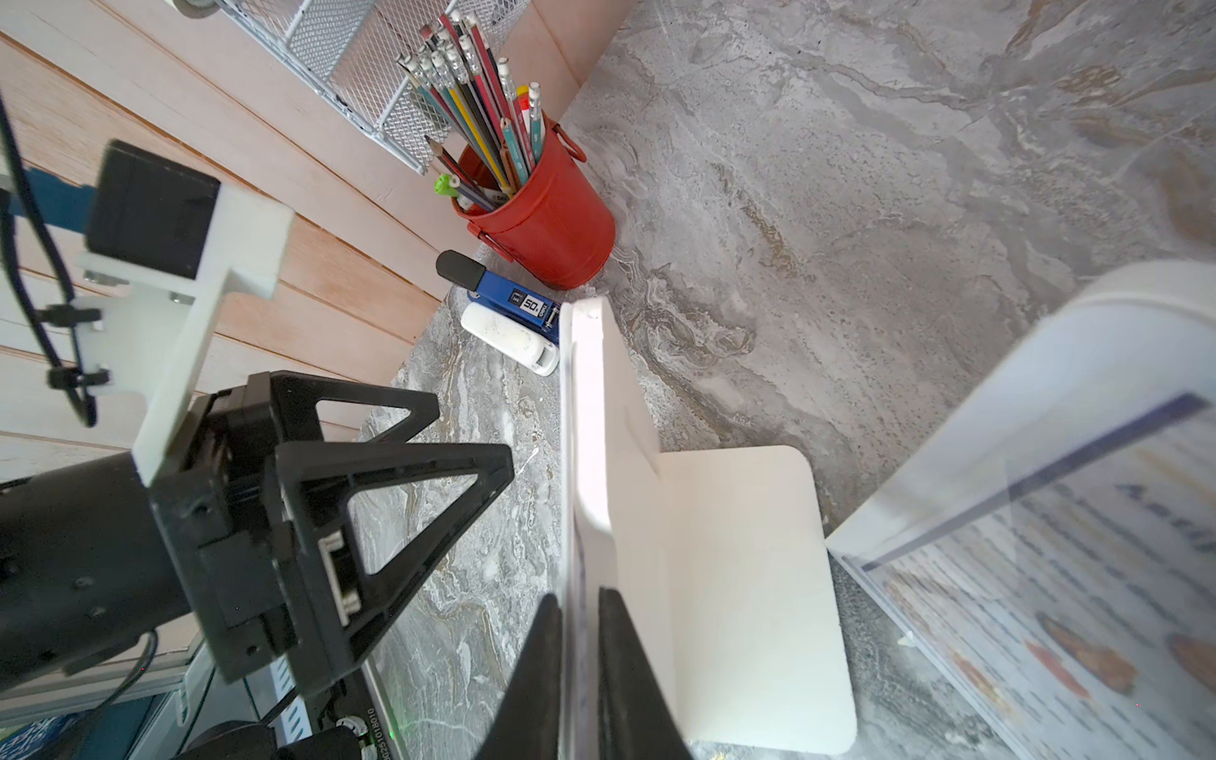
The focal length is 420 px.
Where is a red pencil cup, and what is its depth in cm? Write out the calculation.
Location: (551, 230)
Edge pixels: (502, 255), (587, 181)
Span in pixels = sqrt((587 - 502)^2 + (255 - 181)^2) = 113 px
Actual span: about 9.0 cm
Depth = focal length * actual span / span in pixels = 420 * 9.0 / 113 = 33.5 cm
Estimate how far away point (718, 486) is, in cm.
28.6
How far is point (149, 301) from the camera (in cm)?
13.6
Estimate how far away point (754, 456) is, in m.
0.28
